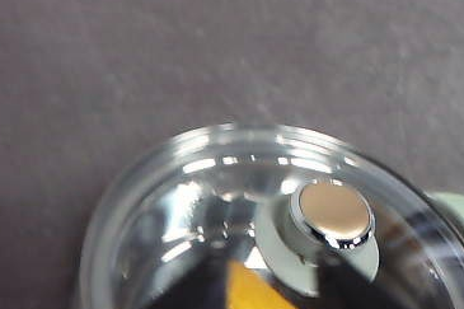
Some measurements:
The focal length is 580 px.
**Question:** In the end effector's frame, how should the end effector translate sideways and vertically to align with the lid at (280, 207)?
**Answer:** right: 0.3 cm, down: 7.0 cm

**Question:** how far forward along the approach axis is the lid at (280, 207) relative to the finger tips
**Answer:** 16.6 cm

